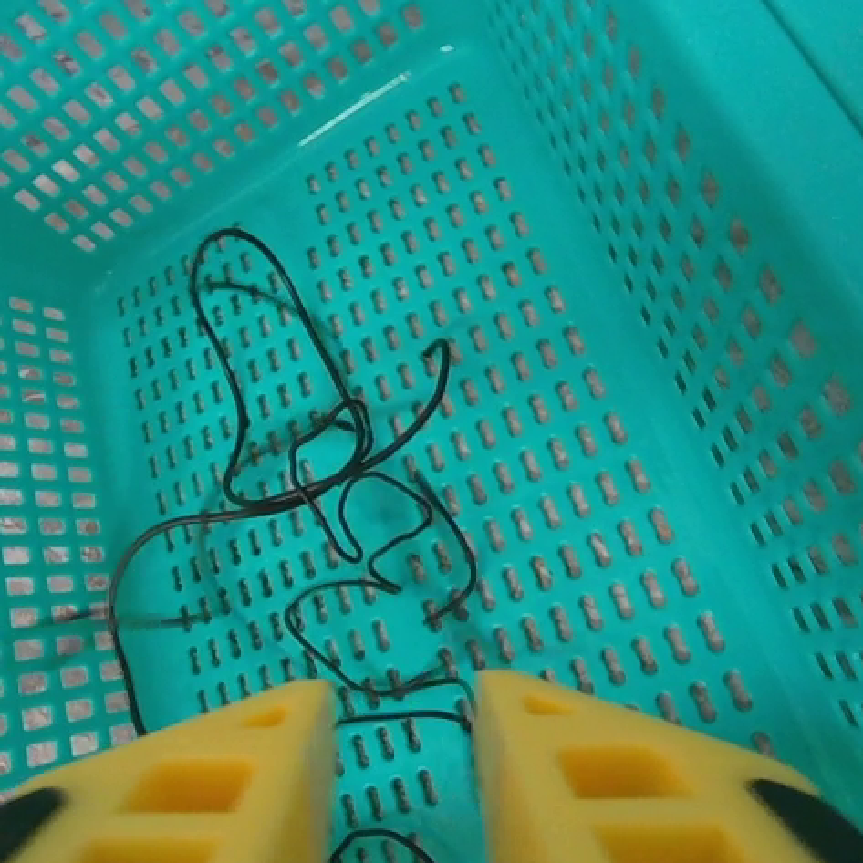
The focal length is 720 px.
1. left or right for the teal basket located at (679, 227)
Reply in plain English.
Right, no doubt.
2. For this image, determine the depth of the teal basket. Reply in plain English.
The depth is 14.5cm.
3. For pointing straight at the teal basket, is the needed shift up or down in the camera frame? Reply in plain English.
Up, in its own frame.
